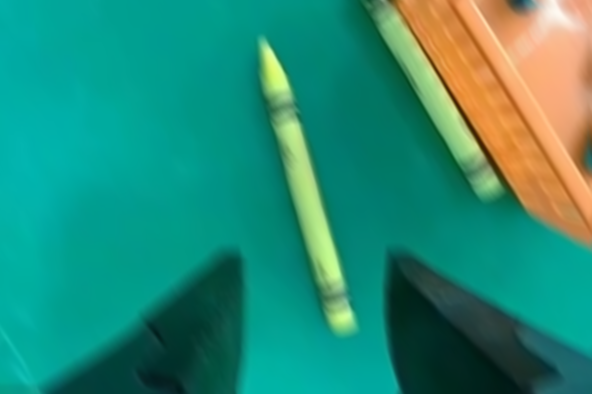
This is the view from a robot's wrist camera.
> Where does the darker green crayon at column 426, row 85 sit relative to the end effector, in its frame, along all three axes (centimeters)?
right 3.7; up 2.7; forward 7.5
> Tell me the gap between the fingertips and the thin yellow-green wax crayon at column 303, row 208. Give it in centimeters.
6.0
